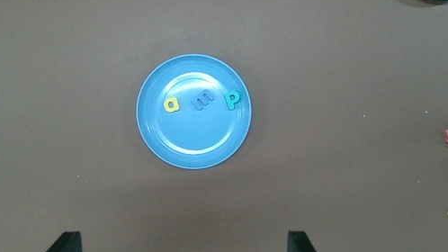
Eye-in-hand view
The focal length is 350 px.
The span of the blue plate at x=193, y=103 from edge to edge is 19.7 cm.
